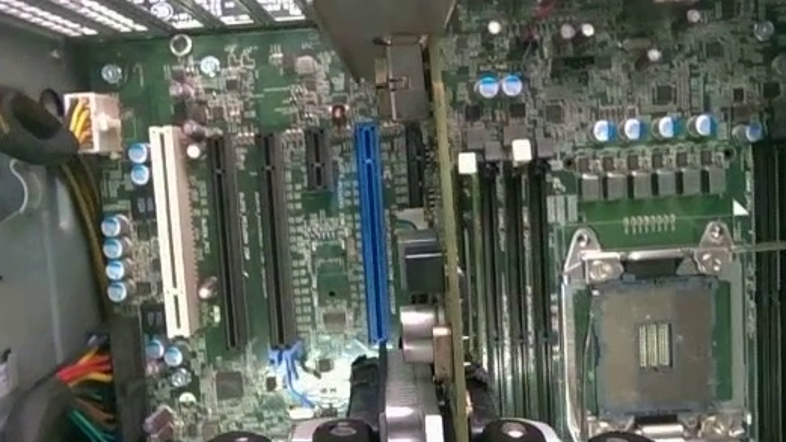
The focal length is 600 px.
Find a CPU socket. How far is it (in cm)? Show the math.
Pixel: (650, 341)
Opposite edges: (560, 338), (744, 331)
Size in the image = sqrt((744 - 560)^2 + (338 - 331)^2) = 184 px
Real size ≈ 7.7 cm
Distance from the camera = focal length * real size / size in the image = 600 * 7.7 / 184 = 25.1 cm
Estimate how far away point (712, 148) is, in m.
0.244
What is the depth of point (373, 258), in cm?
24.4
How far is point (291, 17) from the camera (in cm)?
23.5
